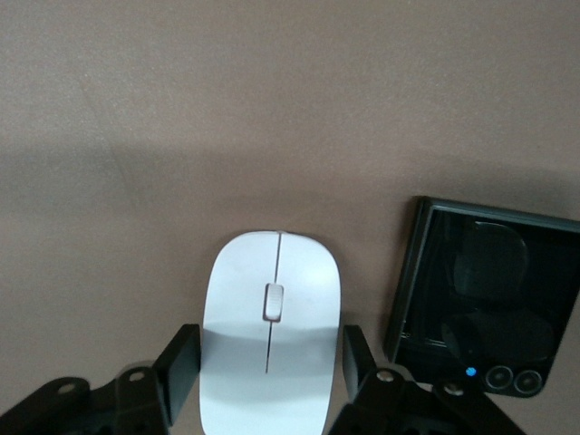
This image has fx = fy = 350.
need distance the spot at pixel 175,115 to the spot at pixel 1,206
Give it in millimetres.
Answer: around 89 mm
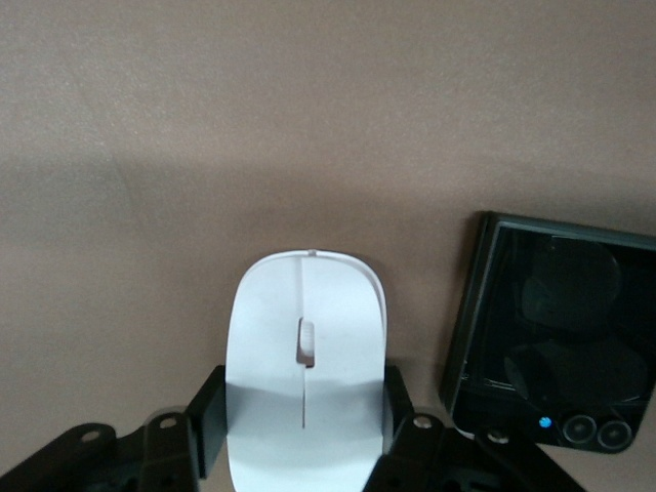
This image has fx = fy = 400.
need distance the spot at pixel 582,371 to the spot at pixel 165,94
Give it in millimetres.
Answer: around 181 mm
